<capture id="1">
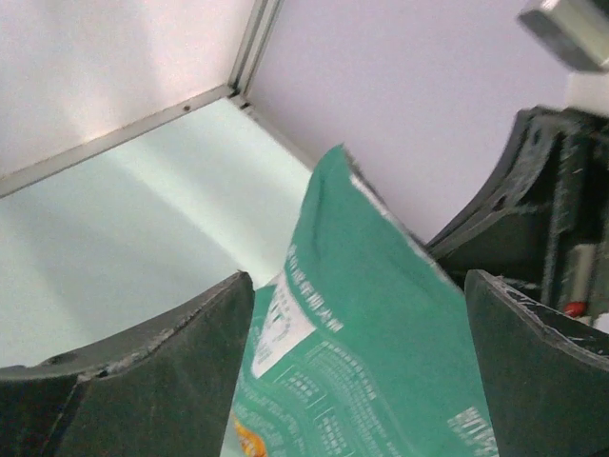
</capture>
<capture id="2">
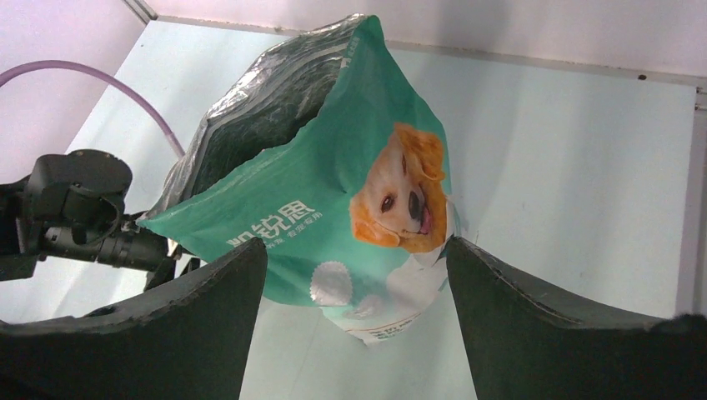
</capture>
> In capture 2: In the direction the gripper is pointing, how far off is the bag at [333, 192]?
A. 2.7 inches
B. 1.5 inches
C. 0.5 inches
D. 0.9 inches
A
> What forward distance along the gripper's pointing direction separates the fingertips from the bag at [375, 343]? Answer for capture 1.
0.5 inches.
